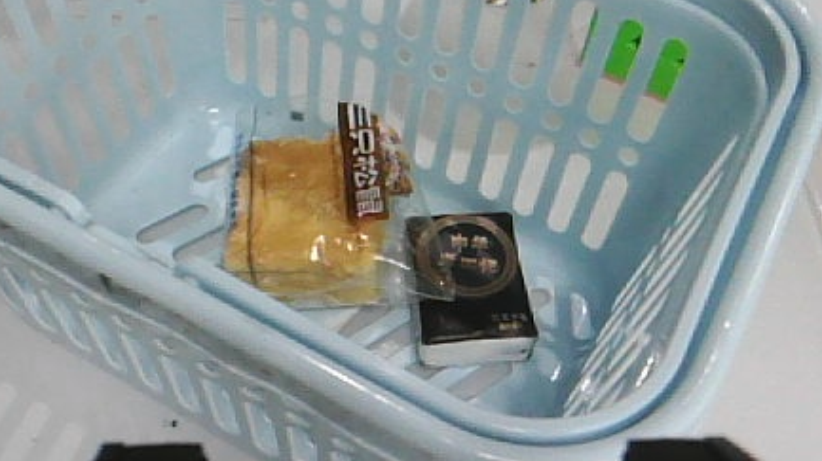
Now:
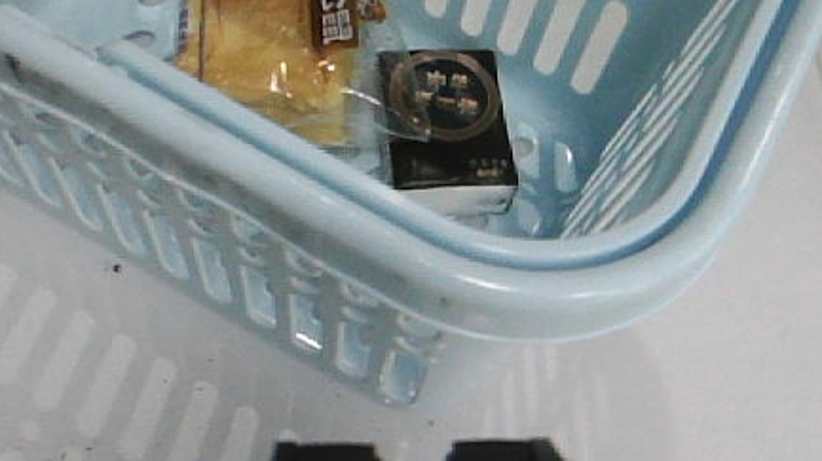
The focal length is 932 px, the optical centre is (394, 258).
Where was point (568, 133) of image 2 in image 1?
[582, 284]
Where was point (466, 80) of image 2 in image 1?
[486, 241]
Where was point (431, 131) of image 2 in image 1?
[456, 290]
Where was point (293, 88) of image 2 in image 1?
[331, 257]
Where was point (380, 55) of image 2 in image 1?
[408, 223]
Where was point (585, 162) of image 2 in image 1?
[598, 311]
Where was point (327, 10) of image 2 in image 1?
[360, 187]
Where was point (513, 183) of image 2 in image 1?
[532, 334]
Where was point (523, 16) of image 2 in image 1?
[535, 182]
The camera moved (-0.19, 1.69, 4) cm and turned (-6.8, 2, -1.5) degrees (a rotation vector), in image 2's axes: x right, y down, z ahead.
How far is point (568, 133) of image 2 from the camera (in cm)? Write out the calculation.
Match in image 1: (582, 284)
Lens distortion: small
Corrected for the turn = (582, 284) rotated by (6.8, -2, 1.5) degrees = (550, 178)
Parallax in y = 178 - 133 = 45 px
Pixels from centre = 178 - 258 = -80 px
Depth = (focal length * move down - pixels from centre * move ahead) / parallax = (932 * 1.69 - (-80) * 4) / 45 = (1575.08 - (-320)) / 45 = 1895.08 / 45 = 42.1 cm
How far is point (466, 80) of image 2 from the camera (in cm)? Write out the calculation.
Match in image 1: (486, 241)
Lens distortion: small
Corrected for the turn = (486, 241) rotated by (6.8, -2, 1.5) degrees = (456, 132)
Parallax in y = 132 - 80 = 52 px
Pixels from centre = 132 - 258 = -126 px
Depth = (focal length * move down - pixels from centre * move ahead) / parallax = (932 * 1.69 - (-126) * 4) / 52 = (1575.08 - (-504)) / 52 = 2079.08 / 52 = 40.0 cm
